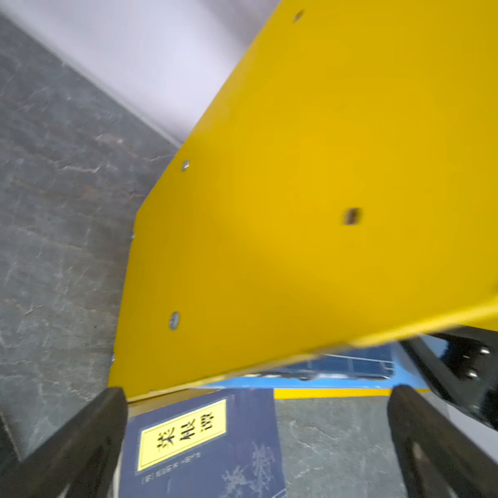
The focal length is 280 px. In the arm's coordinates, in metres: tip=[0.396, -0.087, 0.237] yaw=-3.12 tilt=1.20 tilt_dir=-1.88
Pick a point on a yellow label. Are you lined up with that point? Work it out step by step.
Yellow label: at (165, 440)
Spot straight below the gripper: (79, 438)
Error right in the image ≈ 0.061 m
Error up in the image ≈ -0.001 m
Image right, in the arm's axes = (cos(yaw), sin(yaw)) = (cos(-3.12), sin(-3.12)) = (-1.000, -0.022)
Image up, in the arm's axes = (-sin(yaw), cos(yaw)) = (0.022, -1.000)
Move = error right × image right + error up × image up = 0.061 × (-1.000, -0.022) + (-0.001) × (0.022, -1.000) = (-0.061, 0.000) m
Target = tip + move = (0.396, -0.087) + (-0.061, 0.000) = (0.335, -0.087) m
Distance to move = √((-0.061)² + 0.000²) = 0.061 m
Lined up (within 0.02 m)? 0.061 ≥ 0.02, so no
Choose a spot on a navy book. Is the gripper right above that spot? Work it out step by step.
Navy book: at (201, 447)
Spot straight below the gripper: (79, 438)
Error right in the image ≈ 0.103 m
Error up in the image ≈ -0.006 m
Image right, in the arm's axes = (cos(yaw), sin(yaw)) = (cos(-3.12), sin(-3.12)) = (-1.000, -0.022)
Image up, in the arm's axes = (-sin(yaw), cos(yaw)) = (0.022, -1.000)
Move = error right × image right + error up × image up = 0.103 × (-1.000, -0.022) + (-0.006) × (0.022, -1.000) = (-0.103, 0.004) m
Target = tip + move = (0.396, -0.087) + (-0.103, 0.004) = (0.293, -0.083) m
Distance to move = √((-0.103)² + 0.004²) = 0.103 m
Lined up (within 0.02 m)? 0.103 ≥ 0.02, so no
